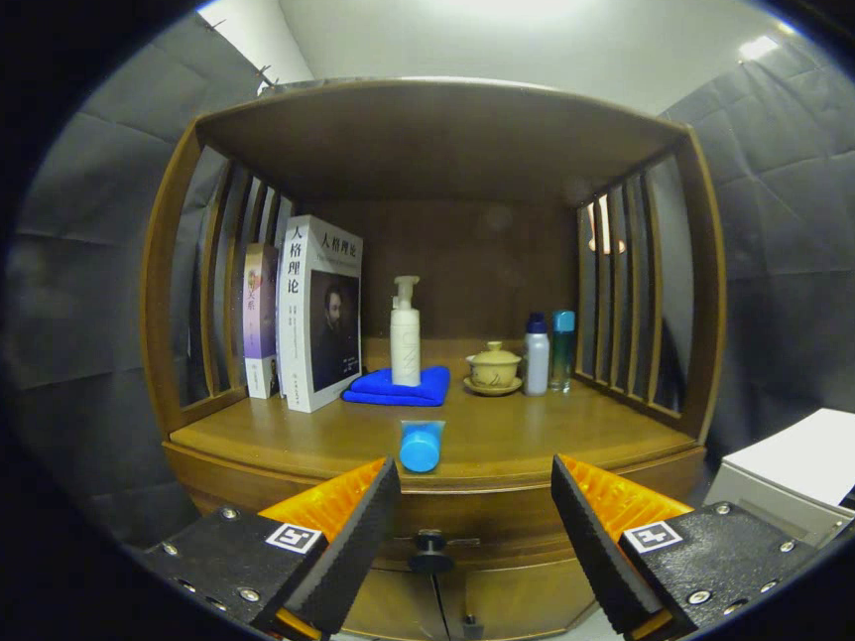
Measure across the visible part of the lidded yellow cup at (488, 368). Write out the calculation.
True size: about 7.2 cm
Edge pixels: (469, 368), (518, 368)
Apparent size = 518 - 469 = 49 px
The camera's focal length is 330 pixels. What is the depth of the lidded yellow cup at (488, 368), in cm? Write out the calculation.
Depth = focal length * true size / apparent size = 330 * 7.2 / 49 = 48.5 cm
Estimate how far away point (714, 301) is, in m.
0.253
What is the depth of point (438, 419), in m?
0.372
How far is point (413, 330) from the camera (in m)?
0.474
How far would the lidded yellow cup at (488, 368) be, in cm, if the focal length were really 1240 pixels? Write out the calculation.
Depth = focal length * true size / apparent size = 1240 * 7.2 / 49 = 182.2 cm
